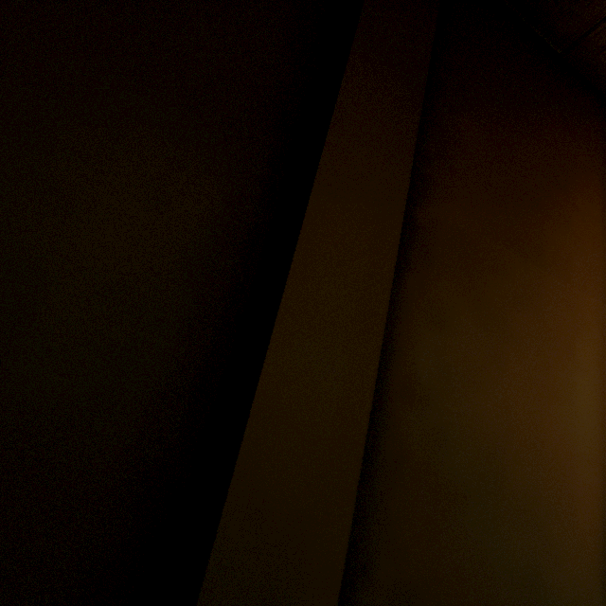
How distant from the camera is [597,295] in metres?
1.37

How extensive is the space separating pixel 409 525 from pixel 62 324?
0.95 metres

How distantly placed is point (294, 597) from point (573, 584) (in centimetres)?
103

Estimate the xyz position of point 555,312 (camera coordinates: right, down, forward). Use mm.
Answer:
(1016, 40, 1220)

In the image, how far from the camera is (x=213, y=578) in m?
0.57

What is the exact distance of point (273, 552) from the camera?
0.61 metres

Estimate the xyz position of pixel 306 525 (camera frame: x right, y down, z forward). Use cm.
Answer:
(1, 48, 65)

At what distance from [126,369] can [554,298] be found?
60.0 inches

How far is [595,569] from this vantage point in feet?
3.42

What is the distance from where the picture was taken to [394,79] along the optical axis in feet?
3.34

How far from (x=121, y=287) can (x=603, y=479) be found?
5.74ft

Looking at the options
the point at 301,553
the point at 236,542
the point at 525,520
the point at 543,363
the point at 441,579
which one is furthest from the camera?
the point at 543,363

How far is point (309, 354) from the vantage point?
722 millimetres

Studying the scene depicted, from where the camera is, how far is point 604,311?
1365 mm

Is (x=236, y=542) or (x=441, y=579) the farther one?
(x=441, y=579)

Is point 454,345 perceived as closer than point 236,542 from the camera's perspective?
No

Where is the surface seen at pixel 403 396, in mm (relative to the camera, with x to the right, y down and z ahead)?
(288, 266, 866)

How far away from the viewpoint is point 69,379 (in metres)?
0.58

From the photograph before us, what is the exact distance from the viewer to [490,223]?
116cm

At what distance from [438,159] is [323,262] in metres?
0.70

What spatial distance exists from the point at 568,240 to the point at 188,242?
160cm

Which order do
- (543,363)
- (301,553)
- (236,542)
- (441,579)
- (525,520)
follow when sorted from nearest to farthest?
(236,542) → (301,553) → (441,579) → (525,520) → (543,363)
